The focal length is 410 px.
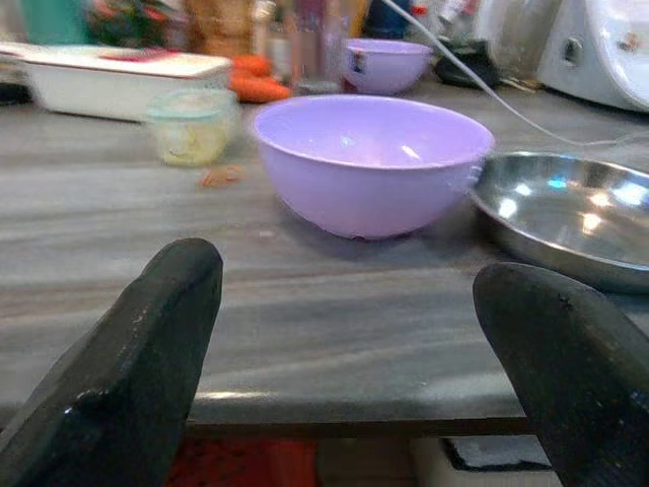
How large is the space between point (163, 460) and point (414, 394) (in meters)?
0.116

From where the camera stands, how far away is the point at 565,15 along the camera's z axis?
0.593 m

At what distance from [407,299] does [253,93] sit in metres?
0.388

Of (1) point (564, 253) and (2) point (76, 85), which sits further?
(2) point (76, 85)

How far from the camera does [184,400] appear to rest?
0.252 feet

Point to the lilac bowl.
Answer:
(371,161)

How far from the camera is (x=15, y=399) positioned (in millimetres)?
155

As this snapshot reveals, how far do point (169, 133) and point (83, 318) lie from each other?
0.595 feet

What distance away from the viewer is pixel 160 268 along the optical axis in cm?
8.0

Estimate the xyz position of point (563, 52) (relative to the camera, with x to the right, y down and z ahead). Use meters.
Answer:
(0.352, -0.283, 0.608)

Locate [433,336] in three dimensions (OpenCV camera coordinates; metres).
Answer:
(0.049, 0.043, 0.189)

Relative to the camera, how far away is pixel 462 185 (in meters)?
0.220

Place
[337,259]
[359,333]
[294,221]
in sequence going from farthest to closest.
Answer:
[294,221], [337,259], [359,333]

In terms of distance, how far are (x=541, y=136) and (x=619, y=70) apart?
0.542 ft

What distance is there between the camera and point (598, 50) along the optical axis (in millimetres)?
521

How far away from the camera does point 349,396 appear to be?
16.3cm

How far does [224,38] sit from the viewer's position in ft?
2.022

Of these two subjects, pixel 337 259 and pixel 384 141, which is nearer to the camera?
pixel 337 259
